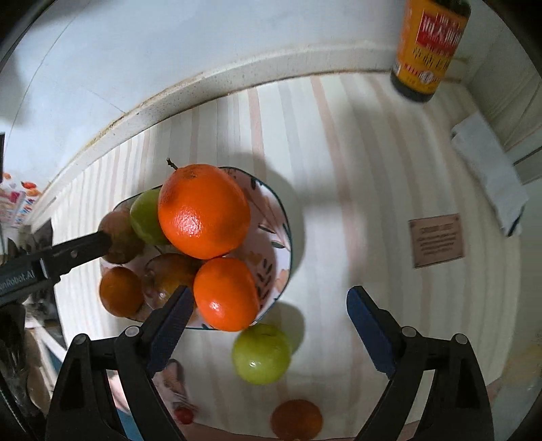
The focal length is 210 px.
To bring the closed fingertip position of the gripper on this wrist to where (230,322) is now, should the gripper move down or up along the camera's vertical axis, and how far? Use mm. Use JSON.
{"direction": "down", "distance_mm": 31}

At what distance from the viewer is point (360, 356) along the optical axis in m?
0.17

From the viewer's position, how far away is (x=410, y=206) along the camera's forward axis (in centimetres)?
17.7

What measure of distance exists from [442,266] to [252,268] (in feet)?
0.64

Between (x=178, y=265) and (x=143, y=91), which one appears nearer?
(x=178, y=265)

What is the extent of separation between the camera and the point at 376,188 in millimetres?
186

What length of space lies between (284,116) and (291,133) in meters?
0.03

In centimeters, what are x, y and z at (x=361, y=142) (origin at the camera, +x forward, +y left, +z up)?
(19.3, -9.2, 9.0)

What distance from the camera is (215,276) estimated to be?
0.15 m

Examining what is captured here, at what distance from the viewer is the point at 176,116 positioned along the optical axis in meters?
0.25

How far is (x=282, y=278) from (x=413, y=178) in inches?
6.48

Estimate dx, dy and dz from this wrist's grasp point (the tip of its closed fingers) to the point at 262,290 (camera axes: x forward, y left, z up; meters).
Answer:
(0.058, 0.010, -0.017)

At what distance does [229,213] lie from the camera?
0.15m

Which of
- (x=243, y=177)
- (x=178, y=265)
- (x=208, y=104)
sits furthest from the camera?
(x=208, y=104)

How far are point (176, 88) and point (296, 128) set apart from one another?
16.9 cm

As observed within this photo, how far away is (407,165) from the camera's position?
0.591 feet

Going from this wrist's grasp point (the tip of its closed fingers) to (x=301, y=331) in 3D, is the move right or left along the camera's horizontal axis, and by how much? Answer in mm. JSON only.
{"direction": "right", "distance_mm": 28}

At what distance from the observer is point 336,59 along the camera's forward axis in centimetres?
18.4

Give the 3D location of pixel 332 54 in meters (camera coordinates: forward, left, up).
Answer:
(0.178, -0.071, 0.207)

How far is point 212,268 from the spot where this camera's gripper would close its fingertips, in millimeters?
52

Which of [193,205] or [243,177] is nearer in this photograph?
[193,205]

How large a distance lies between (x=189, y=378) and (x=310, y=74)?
41.9 cm

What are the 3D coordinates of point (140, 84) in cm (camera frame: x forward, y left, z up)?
(18.8, 17.1, 19.0)

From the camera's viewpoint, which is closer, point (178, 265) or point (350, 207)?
point (178, 265)

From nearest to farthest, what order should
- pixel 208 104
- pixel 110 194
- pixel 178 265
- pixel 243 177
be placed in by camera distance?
pixel 178 265, pixel 243 177, pixel 208 104, pixel 110 194

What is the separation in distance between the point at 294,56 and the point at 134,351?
0.29 metres

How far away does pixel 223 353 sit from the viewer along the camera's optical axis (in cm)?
20.5
